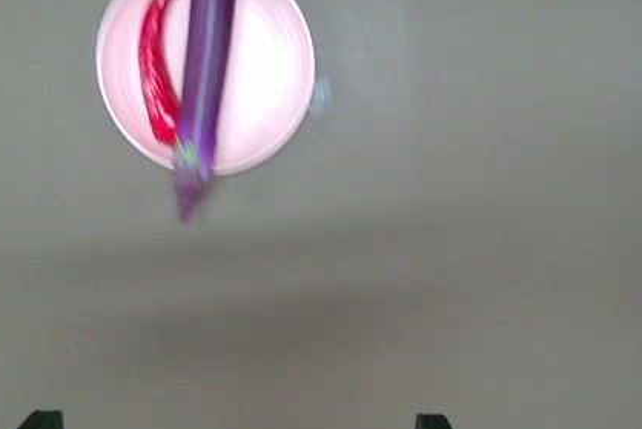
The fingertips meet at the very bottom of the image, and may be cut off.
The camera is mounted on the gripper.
Lining up the fingers on the chili @ (155, 56) means moving them 10.4 cm to the left and 16.0 cm up.
The pink plate @ (275, 56) sits 44.4 cm from the gripper's fingertips.
Getting the TCP in line with the eggplant @ (206, 40) takes 5.4 cm to the left and 16.9 cm up.
To be level with the eggplant @ (206, 40), the gripper must still advance 36.6 cm.
Along the gripper's pointing direction, the chili @ (155, 56) lies ahead of the fingertips by 39.4 cm.
